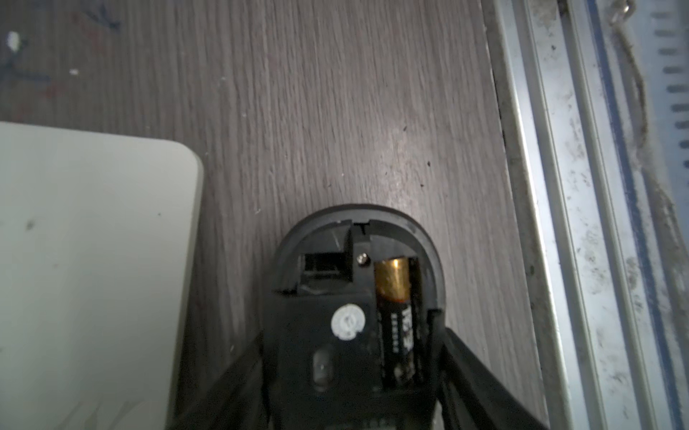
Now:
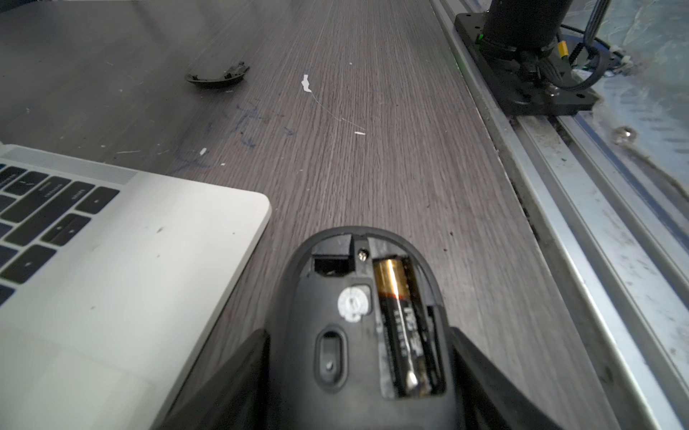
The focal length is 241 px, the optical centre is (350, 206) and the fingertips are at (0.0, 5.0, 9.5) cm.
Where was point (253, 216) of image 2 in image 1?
[178, 183]
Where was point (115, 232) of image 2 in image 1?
out of view
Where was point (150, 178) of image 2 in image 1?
out of view
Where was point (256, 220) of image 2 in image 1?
[187, 190]
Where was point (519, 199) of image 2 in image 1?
[499, 108]
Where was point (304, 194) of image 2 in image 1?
[241, 124]
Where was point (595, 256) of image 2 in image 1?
[550, 170]
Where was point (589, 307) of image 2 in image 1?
[533, 225]
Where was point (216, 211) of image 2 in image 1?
[113, 179]
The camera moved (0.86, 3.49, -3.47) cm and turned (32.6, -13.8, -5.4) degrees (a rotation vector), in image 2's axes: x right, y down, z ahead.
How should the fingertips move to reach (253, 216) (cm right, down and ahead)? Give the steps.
Match in image 1: (178, 183)
Lens distortion: small
Without the rotation = (178, 183) rotated by (-32.6, 13.8, 5.4) degrees = (240, 309)
Shift in y = 309 - 216 = 93 px
Pixels from centre = 309 - 206 = 103 px
Depth = (focal length * move down - pixels from centre * move ahead) / shift = (241 * 3.49 - 103 * (-3.47)) / 93 = (841.09 - (-357.41)) / 93 = 1198.5 / 93 = 12.9 cm
Right of the camera = (x - centre x) * depth / focal length = (253 - 350) * 12.9 / 241 = -5.2 cm
Down from the camera = (y - centre y) * depth / focal length = (216 - 206) * 12.9 / 241 = 0.5 cm
From the fingertips = (right, down, depth) - fingertips = (-5.2, 0.5, 12.9) - (0.0, 5.0, 9.5) = (-5.2, -4.5, 3.4) cm
Between the fingers? no
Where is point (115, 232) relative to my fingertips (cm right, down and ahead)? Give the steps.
Match in image 1: out of view, so can't triangulate
Estimated depth ~ 12.8 cm
Right of the camera = (x - centre x) * depth / focal length = (115 - 350) * 12.8 / 241 = -12.5 cm
Down from the camera = (y - centre y) * depth / focal length = (232 - 206) * 12.8 / 241 = 1.4 cm
From the fingertips = (right, down, depth) - fingertips = (-12.5, 1.4, 12.8) - (0.0, 5.0, 9.5) = (-12.5, -3.6, 3.3) cm
Between the fingers? no
